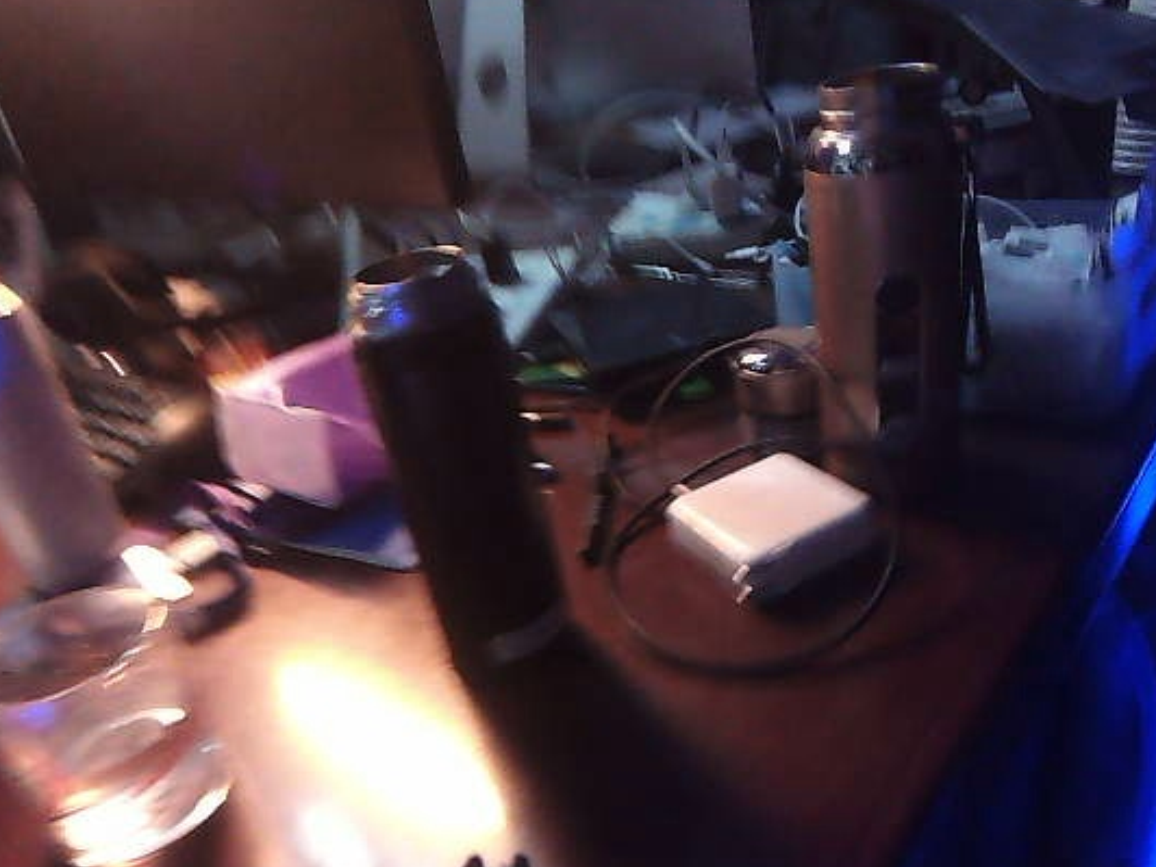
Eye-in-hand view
1. Edge to edge, how wide is the white charger at <772, 524>? (in centimetres) Answer in a sentence.
The estimated width of the white charger at <772, 524> is 8.8 centimetres.
2. Say the depth of the white charger at <772, 524>. (in centimetres) Answer in a sentence.
The estimated depth of the white charger at <772, 524> from the camera is 49.2 centimetres.
3. Measure how far the cup at <77, 694> and the white charger at <772, 524> are from each other. (in centimetres) Answer in a sentence.
The distance separating the cup at <77, 694> and the white charger at <772, 524> is roughly 31.4 centimetres.
4. Estimate the camera's range to the cup at <77, 694>. (in centimetres) Answer in a sentence.
The distance between the camera and the cup at <77, 694> comes out to 37.9 centimetres.
